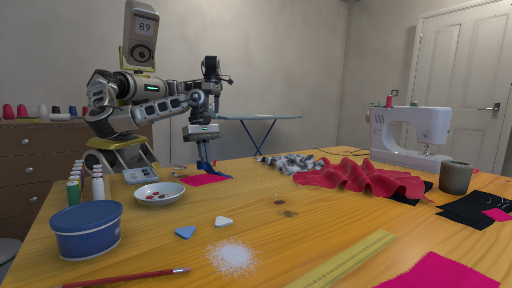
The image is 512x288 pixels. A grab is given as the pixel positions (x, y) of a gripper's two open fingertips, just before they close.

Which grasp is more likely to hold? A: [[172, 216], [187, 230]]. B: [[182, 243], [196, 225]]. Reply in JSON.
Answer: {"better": "B", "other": "finger_hits_object"}

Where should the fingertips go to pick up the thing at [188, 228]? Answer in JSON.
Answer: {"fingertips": [[169, 235], [202, 231]]}

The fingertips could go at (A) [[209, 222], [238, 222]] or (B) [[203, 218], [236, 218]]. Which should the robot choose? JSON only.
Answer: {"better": "A", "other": "slips"}

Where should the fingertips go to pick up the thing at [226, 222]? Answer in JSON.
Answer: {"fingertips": [[209, 223], [239, 222]]}

